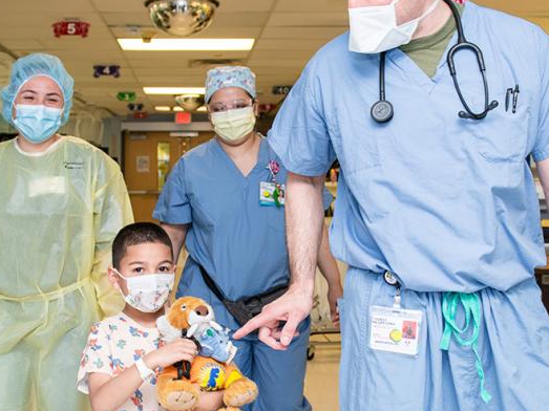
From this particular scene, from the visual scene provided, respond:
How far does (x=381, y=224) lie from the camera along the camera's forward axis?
61.7 inches

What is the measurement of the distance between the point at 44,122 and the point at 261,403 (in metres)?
1.11

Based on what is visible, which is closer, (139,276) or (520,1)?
(139,276)

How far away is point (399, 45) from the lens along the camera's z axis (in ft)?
5.31

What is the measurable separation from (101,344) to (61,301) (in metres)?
0.44

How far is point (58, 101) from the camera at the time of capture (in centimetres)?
248

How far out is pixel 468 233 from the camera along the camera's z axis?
1517mm

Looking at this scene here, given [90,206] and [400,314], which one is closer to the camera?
[400,314]

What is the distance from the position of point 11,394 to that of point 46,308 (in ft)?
0.86

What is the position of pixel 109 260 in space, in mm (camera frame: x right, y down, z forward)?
(-495, 166, 2430)

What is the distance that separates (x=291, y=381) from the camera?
2571mm

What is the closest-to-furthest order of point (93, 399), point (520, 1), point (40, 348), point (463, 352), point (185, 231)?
point (463, 352) → point (93, 399) → point (40, 348) → point (185, 231) → point (520, 1)

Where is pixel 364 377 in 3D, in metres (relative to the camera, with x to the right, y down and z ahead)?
(0.17, 0.33, 1.57)

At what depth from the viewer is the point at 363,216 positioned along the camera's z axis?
1.61 metres

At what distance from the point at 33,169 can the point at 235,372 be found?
39.0 inches

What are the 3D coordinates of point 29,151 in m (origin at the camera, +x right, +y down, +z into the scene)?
(-0.74, -0.16, 2.43)

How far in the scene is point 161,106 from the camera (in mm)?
13143

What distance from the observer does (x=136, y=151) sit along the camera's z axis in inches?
580

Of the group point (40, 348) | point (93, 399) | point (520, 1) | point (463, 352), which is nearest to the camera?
point (463, 352)

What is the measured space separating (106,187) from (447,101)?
124cm

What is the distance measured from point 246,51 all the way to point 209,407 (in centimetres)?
685

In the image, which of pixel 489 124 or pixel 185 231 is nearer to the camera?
pixel 489 124

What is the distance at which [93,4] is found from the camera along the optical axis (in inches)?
239
